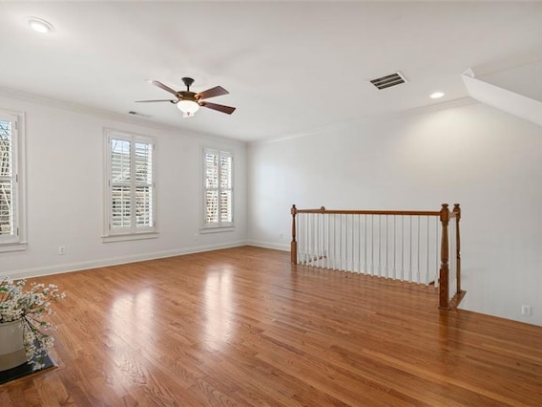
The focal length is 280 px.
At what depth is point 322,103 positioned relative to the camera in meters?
4.83

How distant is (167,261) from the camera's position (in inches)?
234

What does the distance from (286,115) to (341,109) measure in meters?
1.07

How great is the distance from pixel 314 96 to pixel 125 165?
4.02m

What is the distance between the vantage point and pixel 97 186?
539 cm

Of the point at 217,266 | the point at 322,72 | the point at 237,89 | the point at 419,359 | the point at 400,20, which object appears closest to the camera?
the point at 419,359

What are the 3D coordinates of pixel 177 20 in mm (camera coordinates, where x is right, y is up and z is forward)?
(-889, 1738, 2666)

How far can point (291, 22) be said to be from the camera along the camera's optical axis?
2.64 metres

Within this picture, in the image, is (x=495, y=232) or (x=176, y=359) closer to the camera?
(x=176, y=359)

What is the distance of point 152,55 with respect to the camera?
130 inches

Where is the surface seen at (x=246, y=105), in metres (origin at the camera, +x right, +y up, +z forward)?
(-0.43, 1.75, 4.98)

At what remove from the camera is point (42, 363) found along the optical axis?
2.17 m

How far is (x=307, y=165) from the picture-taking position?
6.73m

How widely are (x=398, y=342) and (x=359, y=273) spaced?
7.60 feet

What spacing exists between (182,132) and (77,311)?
14.9 ft

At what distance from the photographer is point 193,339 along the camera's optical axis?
254 cm

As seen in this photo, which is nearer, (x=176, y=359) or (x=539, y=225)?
(x=176, y=359)

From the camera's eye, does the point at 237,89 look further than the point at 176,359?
Yes

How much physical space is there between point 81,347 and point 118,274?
2.61 meters

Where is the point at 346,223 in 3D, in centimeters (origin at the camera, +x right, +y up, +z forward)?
(159, -41, 576)

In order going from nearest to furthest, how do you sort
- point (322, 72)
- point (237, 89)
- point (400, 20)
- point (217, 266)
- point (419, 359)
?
1. point (419, 359)
2. point (400, 20)
3. point (322, 72)
4. point (237, 89)
5. point (217, 266)

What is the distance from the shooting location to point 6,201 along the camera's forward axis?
14.7 ft

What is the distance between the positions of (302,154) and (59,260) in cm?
533
